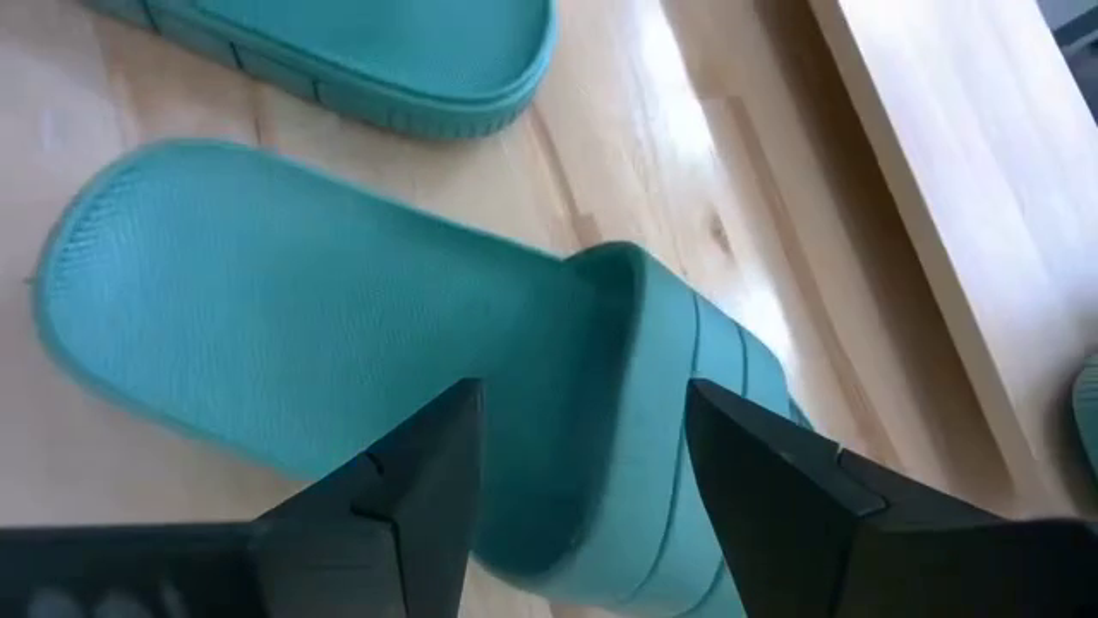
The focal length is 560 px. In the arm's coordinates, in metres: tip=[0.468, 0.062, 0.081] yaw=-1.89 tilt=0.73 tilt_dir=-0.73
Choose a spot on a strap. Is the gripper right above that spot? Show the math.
Strap: at (635, 344)
Going straight down, the gripper lands at: (523, 420)
Gap right in the picture ≈ 0.022 m
Gap up in the picture ≈ 0.018 m
Picture right, in the arm's axes = (cos(yaw), sin(yaw)) = (cos(-1.89), sin(-1.89)) = (-0.314, -0.949)
Picture up, in the arm's axes = (-sin(yaw), cos(yaw)) = (0.949, -0.314)
Move = gap right × picture right + gap up × picture up = 0.022 × (-0.314, -0.949) + 0.018 × (0.949, -0.314) = (0.010, -0.027) m
New position = tip + move = (0.468, 0.062) + (0.010, -0.027) = (0.478, 0.035) m
Length of the move = √(0.010² + (-0.027)²) = 0.029 m
Lined up (within 0.02 m)? 0.029 ≥ 0.02, so no
